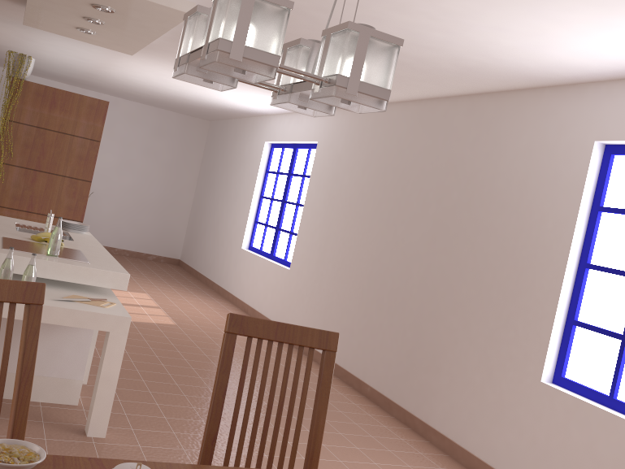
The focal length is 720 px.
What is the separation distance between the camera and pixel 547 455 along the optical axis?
4.11 meters

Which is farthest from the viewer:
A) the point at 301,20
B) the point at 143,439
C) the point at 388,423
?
the point at 388,423

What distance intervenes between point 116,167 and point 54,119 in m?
4.91

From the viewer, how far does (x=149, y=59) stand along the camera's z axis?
7012mm

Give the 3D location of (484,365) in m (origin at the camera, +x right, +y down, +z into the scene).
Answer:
(1.11, 0.84, 4.72)

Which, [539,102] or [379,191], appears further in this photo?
[379,191]

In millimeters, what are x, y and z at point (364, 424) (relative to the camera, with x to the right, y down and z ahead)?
(365, 1338, 5132)

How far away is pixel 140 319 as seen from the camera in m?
6.96

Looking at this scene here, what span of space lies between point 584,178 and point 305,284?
3.72 meters

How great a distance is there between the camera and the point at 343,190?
7.05m

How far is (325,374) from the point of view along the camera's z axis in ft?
6.86

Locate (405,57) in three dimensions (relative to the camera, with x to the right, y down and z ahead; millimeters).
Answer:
(602, -1153, 4674)

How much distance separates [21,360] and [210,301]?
7340mm

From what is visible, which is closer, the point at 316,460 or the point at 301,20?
the point at 316,460

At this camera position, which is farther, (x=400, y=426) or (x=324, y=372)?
(x=400, y=426)

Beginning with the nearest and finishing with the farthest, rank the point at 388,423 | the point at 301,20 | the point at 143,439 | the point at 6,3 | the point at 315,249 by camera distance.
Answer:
the point at 143,439 → the point at 301,20 → the point at 388,423 → the point at 6,3 → the point at 315,249

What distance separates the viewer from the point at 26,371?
1804mm

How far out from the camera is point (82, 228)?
19.3 ft

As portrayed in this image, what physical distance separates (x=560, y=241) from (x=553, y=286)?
27cm

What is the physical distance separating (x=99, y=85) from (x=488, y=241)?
7.26 metres

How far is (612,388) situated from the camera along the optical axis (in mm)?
3906

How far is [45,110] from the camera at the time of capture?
22.0 feet

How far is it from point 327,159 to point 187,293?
115 inches
